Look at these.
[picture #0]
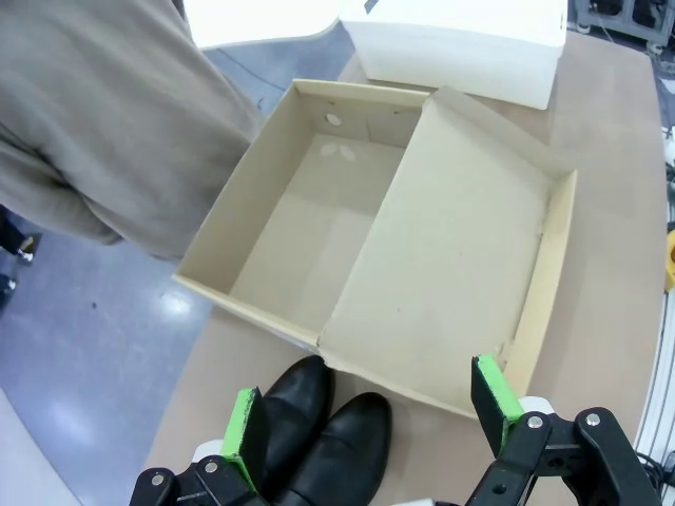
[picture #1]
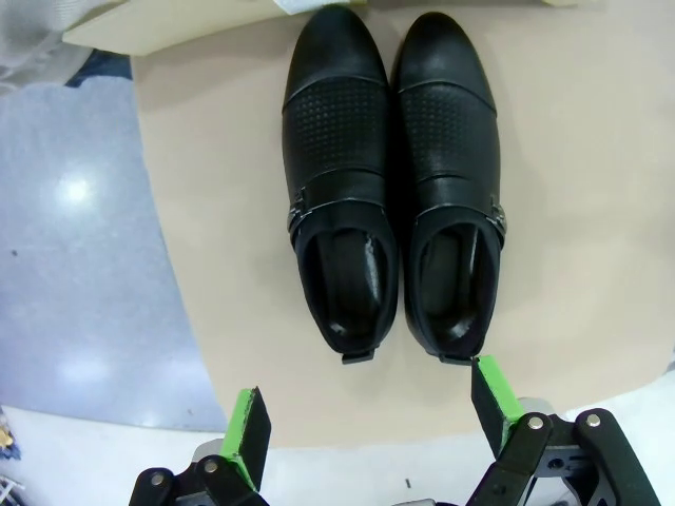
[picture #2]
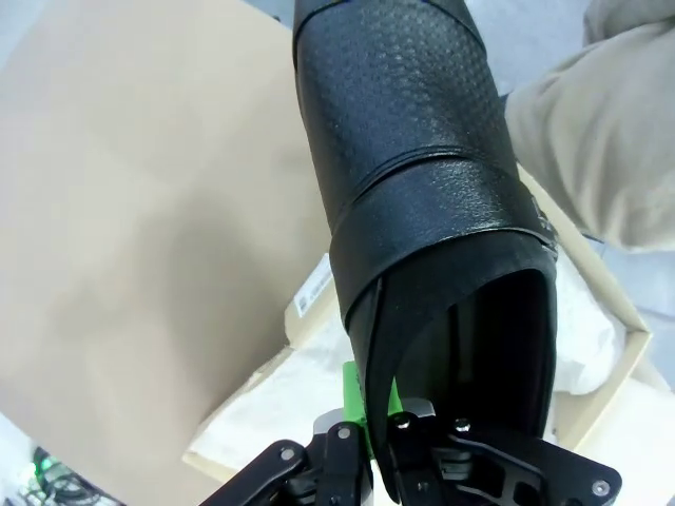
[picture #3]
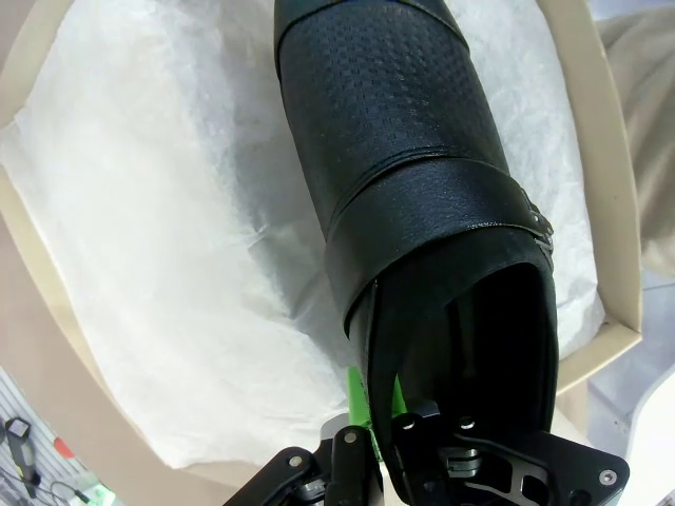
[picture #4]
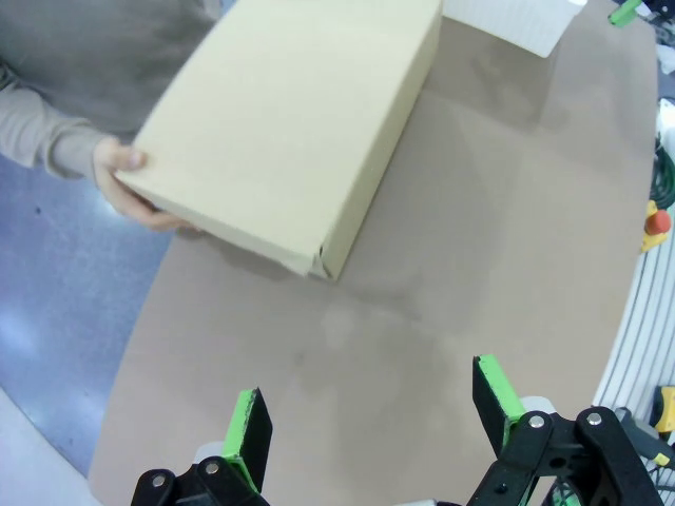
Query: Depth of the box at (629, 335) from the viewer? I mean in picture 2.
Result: 13.7 inches
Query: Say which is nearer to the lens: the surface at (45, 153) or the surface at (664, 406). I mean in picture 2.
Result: The surface at (45, 153)
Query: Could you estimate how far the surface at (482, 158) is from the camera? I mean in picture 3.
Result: 4.0 inches
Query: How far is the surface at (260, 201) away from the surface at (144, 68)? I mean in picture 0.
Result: 9.9 inches
